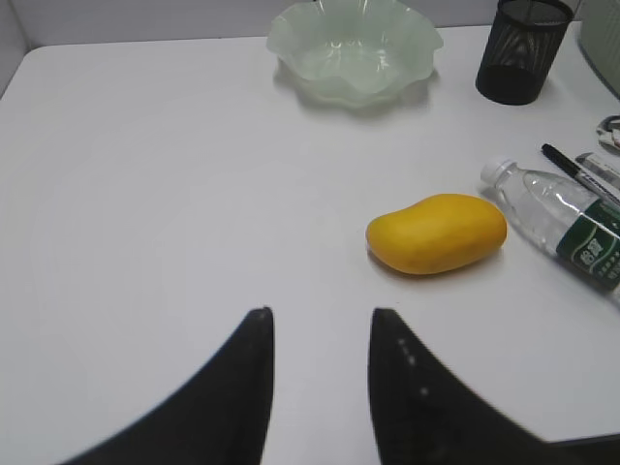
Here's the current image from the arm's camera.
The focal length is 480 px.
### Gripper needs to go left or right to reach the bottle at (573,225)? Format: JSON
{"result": "right"}

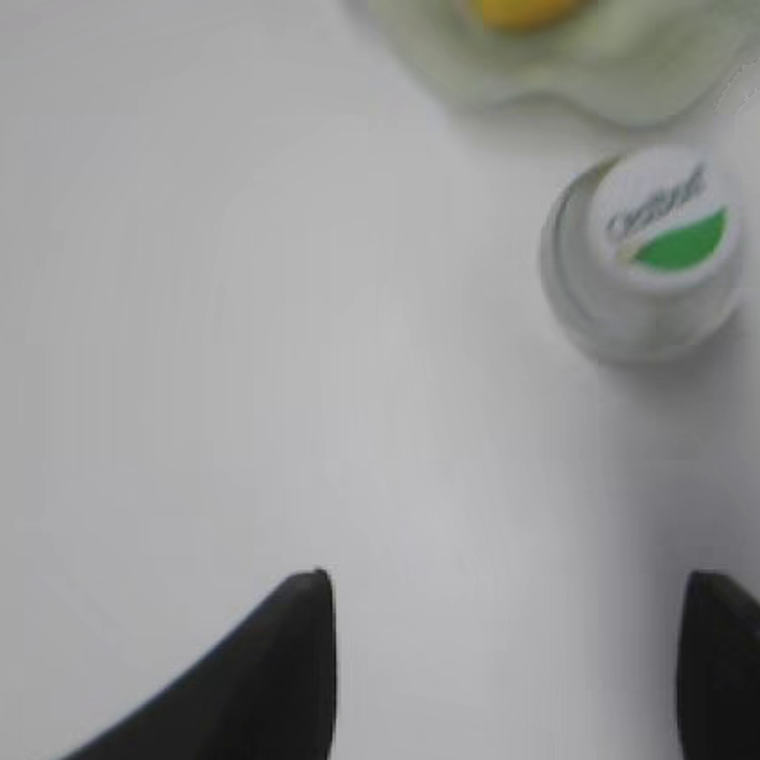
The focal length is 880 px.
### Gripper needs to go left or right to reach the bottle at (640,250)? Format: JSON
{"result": "right"}

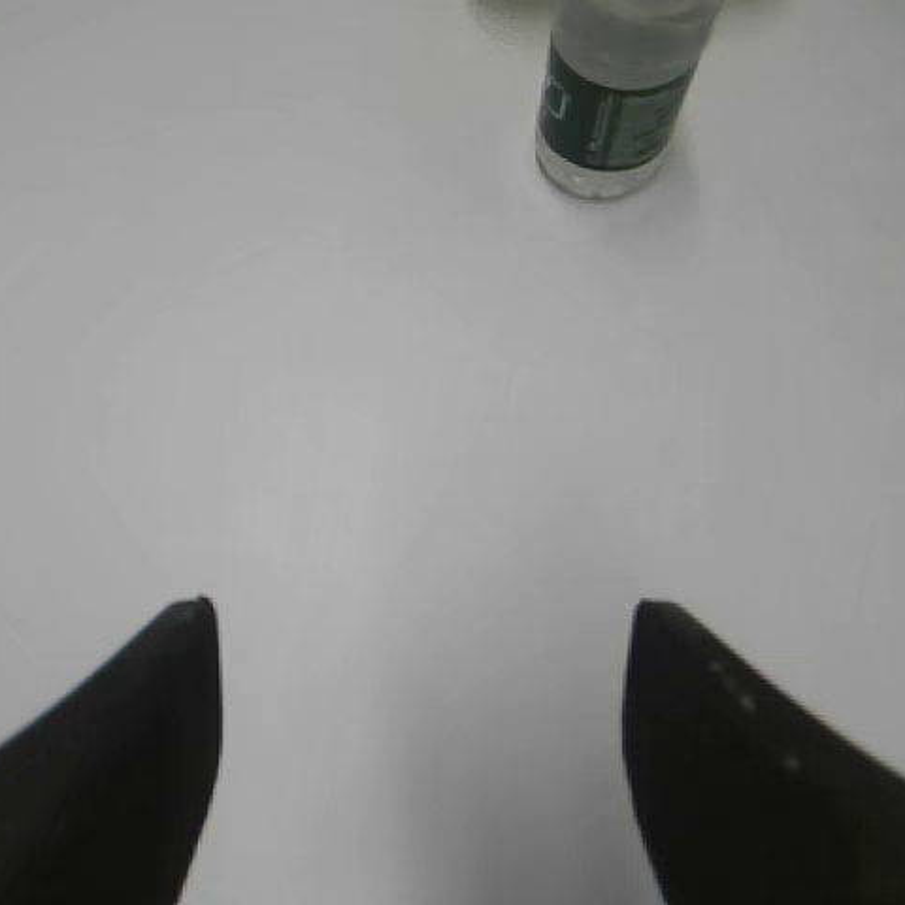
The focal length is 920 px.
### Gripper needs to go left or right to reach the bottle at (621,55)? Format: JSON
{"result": "right"}

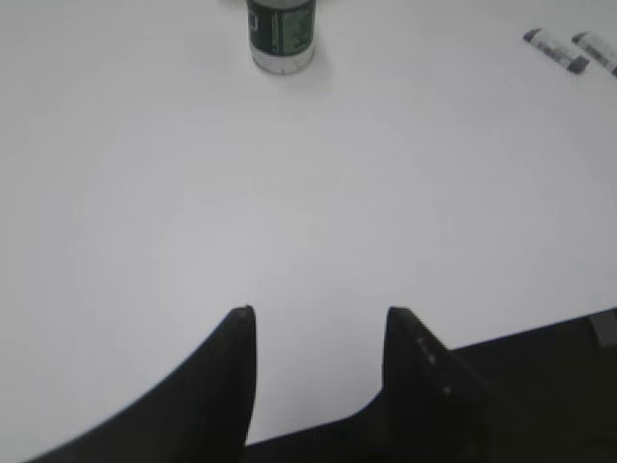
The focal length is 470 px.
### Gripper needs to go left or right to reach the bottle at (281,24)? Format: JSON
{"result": "left"}

